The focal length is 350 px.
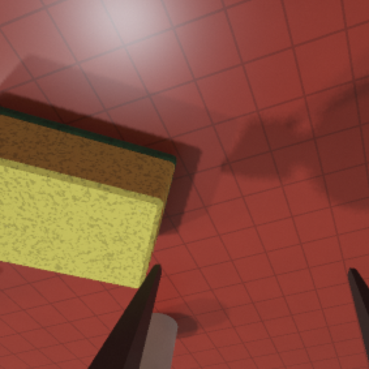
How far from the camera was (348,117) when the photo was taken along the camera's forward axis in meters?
0.156

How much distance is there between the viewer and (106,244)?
166mm

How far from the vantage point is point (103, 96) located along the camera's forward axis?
170 millimetres

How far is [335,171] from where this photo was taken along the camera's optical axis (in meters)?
0.172

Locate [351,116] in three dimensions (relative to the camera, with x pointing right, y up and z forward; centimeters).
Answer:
(8.0, 3.3, 15.5)

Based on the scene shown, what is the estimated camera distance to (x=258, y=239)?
0.206 m

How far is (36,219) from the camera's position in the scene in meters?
0.163

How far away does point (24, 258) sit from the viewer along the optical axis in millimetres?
178

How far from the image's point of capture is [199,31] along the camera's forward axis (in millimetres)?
147
